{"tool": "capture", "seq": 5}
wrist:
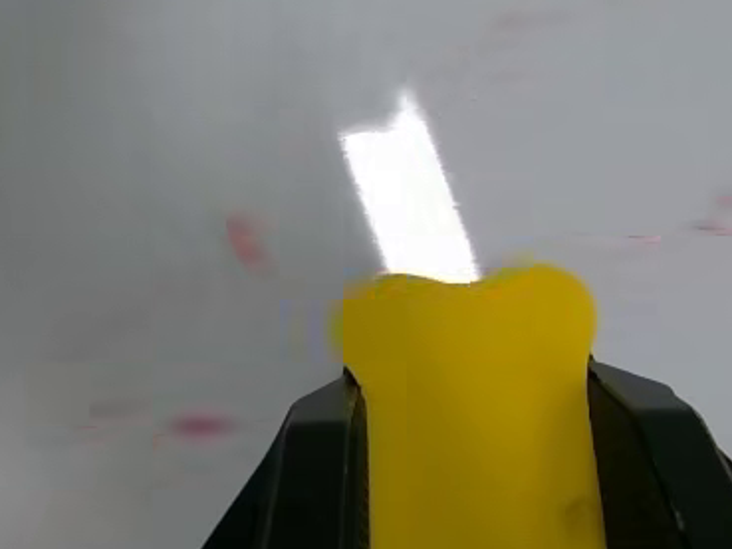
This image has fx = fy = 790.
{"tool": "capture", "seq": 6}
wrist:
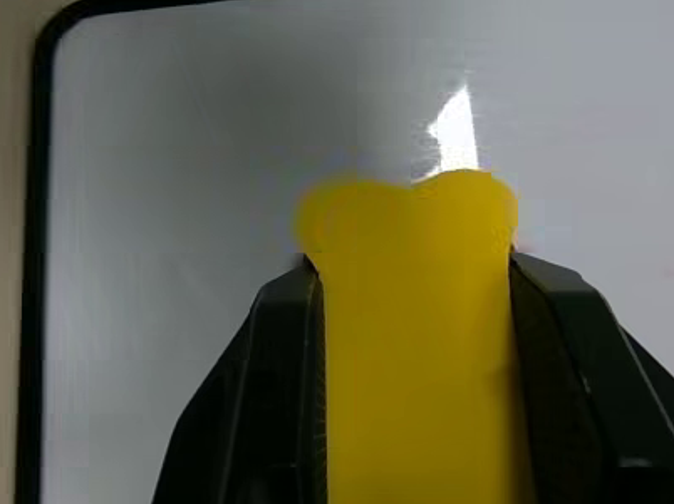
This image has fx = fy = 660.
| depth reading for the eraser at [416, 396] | 8.7 centimetres |
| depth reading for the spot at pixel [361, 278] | 9.2 centimetres |
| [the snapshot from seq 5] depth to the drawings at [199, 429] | 11.8 centimetres |
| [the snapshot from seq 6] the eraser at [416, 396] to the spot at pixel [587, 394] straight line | 2.6 centimetres |
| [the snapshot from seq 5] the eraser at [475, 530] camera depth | 7.9 centimetres |
